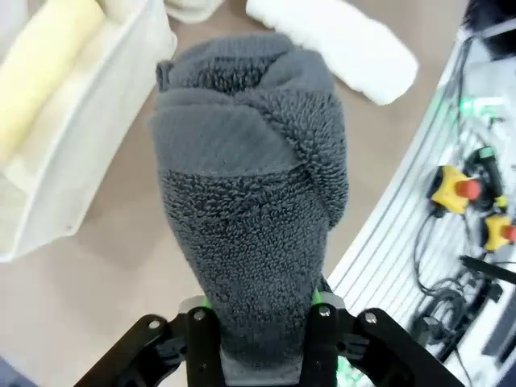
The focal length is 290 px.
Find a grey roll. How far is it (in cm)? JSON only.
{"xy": [250, 218], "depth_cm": 8.7}
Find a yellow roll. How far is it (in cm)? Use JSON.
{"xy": [40, 72], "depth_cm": 23.5}
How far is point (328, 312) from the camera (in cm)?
10.1
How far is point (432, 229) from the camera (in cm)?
55.5
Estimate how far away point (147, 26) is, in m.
0.208
